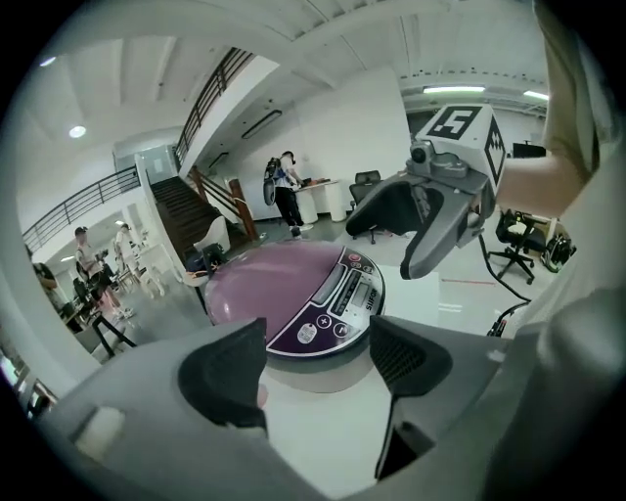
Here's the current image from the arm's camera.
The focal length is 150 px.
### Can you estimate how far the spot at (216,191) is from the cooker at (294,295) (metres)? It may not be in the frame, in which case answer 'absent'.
Roughly 3.88 metres.

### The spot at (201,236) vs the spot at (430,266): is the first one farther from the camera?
Yes.

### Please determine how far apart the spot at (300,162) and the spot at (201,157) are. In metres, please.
That's roughly 2.71 metres.

